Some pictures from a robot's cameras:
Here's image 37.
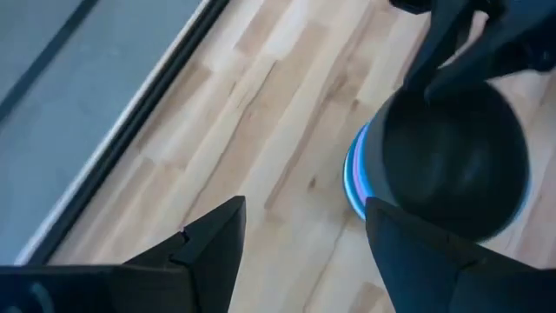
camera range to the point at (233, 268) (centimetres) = 8.8
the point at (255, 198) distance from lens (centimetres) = 43.4
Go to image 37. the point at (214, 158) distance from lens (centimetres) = 44.6
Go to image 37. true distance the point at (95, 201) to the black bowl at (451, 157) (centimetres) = 48.5
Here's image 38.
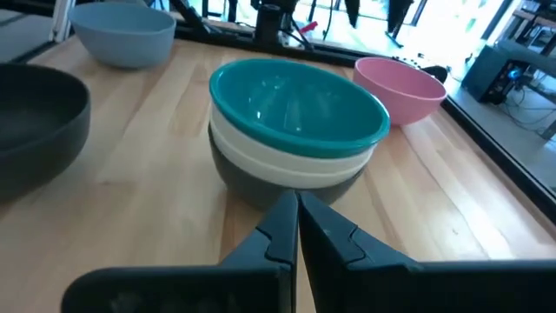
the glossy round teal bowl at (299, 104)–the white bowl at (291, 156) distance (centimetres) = 12.0
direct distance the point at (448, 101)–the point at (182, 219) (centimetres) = 55.2
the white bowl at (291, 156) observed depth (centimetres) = 18.1
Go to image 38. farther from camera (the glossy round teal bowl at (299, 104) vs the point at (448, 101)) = point at (448, 101)
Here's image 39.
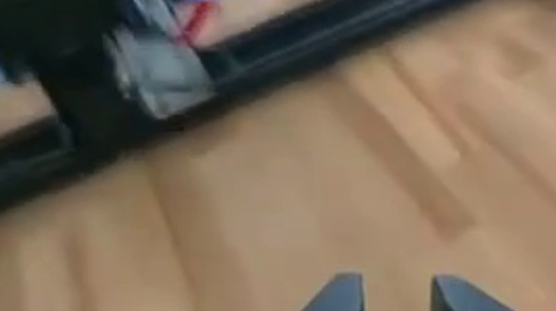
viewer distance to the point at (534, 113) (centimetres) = 44.1
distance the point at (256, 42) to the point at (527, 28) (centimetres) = 21.4
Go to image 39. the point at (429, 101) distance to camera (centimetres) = 47.8
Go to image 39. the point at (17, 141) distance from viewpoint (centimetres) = 54.5
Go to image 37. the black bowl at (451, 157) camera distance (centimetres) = 27.2
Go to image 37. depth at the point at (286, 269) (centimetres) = 41.3
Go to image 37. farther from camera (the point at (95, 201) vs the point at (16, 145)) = point at (16, 145)
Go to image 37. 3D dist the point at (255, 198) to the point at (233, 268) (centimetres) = 34.8
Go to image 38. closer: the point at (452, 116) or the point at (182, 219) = point at (182, 219)
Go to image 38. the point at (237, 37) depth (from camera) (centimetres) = 60.9
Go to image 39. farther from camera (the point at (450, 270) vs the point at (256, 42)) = point at (256, 42)
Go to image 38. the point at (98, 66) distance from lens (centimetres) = 44.4
